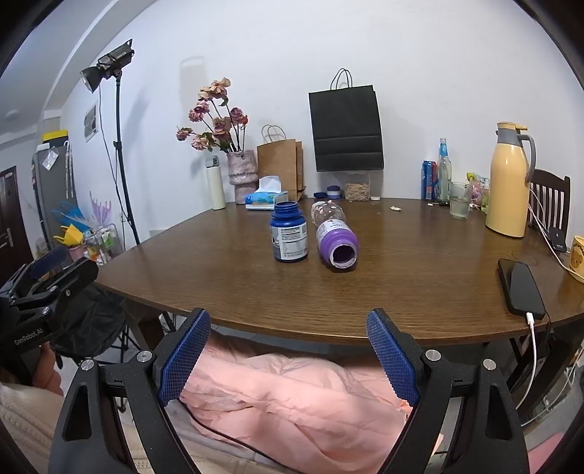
**Is it a mistake to think the blue-labelled bottle at (288, 222) is larger in real life than the black bag at (345, 116)? Answer in JSON.**
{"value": "yes"}

**Sorting items by how far they are from the camera, farthest first, does the flower vase come after the blue-labelled bottle at (288, 222)? Answer in JSON.**
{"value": "no"}

**If a gripper can open just wide enough to grasp the blue-labelled bottle at (288, 222), can it open wide enough to grasp the black bag at (345, 116)? Answer in JSON.**
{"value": "no"}

